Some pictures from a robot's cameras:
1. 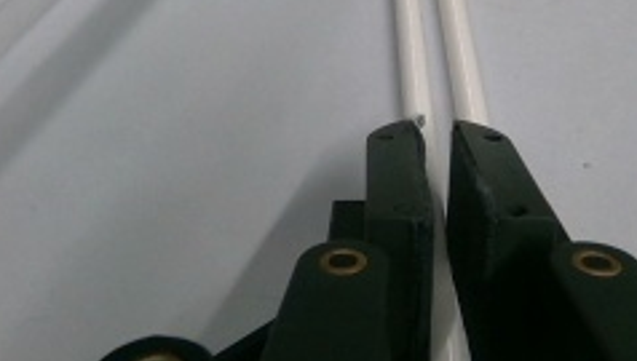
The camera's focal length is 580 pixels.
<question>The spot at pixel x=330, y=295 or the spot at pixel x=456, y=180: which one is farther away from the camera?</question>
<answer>spot at pixel x=456, y=180</answer>
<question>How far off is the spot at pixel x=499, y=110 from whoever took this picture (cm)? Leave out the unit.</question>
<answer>11</answer>
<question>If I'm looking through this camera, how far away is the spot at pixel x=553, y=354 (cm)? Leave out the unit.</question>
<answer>7</answer>
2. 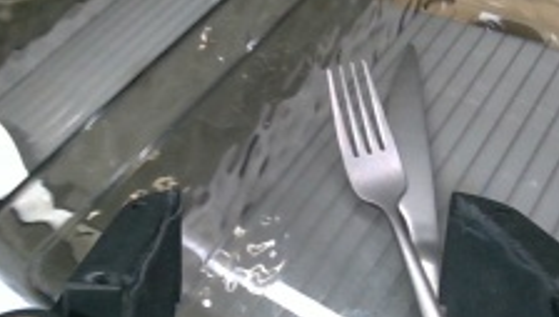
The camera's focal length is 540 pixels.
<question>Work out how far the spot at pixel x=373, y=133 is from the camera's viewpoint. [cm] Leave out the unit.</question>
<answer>25</answer>
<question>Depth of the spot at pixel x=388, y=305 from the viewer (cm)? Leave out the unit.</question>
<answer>21</answer>
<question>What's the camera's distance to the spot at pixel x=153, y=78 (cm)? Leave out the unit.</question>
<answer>19</answer>
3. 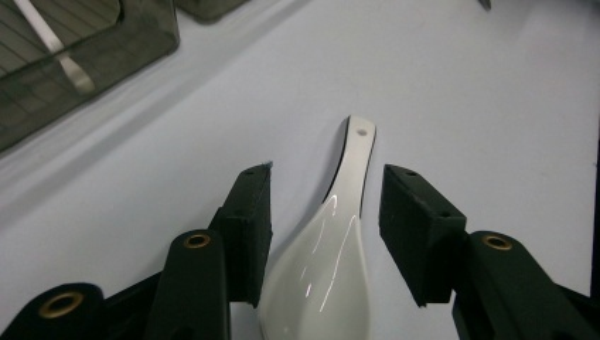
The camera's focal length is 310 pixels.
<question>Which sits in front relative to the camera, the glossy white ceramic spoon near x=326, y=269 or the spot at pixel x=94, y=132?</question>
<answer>glossy white ceramic spoon near x=326, y=269</answer>
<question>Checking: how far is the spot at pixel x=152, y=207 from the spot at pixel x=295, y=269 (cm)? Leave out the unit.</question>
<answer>7</answer>
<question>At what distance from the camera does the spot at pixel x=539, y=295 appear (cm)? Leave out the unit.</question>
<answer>5</answer>
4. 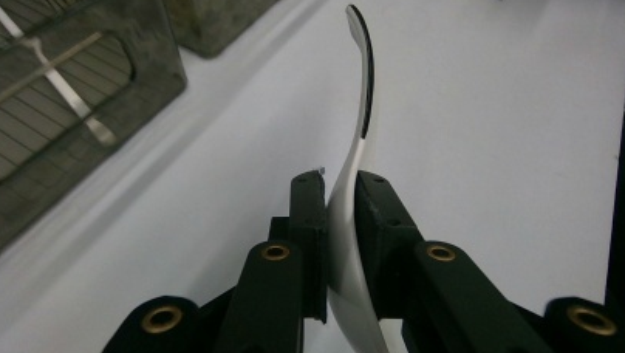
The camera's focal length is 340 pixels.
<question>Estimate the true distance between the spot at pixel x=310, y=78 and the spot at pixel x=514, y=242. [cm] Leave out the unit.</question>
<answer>16</answer>
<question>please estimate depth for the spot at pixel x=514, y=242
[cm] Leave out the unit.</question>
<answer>18</answer>
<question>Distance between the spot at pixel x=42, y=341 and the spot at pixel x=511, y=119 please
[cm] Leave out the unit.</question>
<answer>28</answer>
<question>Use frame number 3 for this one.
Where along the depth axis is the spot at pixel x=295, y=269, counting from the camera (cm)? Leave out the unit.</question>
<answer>11</answer>
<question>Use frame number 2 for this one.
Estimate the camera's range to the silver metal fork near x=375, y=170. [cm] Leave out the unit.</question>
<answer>24</answer>
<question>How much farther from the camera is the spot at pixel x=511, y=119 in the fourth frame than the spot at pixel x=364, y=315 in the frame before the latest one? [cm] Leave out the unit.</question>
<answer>11</answer>
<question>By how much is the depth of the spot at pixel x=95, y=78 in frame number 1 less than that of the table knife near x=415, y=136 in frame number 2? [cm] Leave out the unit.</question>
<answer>13</answer>
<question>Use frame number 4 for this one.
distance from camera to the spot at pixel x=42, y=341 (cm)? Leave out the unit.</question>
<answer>14</answer>
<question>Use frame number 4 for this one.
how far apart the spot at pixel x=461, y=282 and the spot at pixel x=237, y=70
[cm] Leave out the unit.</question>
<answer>21</answer>
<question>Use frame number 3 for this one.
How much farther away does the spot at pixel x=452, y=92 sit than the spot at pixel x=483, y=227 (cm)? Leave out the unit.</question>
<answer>5</answer>
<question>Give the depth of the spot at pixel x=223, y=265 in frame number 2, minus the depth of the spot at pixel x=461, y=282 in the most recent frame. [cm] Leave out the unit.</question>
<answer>16</answer>
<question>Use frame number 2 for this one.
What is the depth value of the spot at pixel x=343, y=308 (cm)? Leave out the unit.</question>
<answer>21</answer>
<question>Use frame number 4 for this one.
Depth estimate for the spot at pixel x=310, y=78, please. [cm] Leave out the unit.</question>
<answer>23</answer>
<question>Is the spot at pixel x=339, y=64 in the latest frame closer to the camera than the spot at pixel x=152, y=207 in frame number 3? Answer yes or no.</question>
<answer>no</answer>
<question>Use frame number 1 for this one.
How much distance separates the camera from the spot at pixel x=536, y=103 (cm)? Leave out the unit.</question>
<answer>12</answer>
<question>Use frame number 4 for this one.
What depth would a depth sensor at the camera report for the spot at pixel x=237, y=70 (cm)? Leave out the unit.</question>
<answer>23</answer>
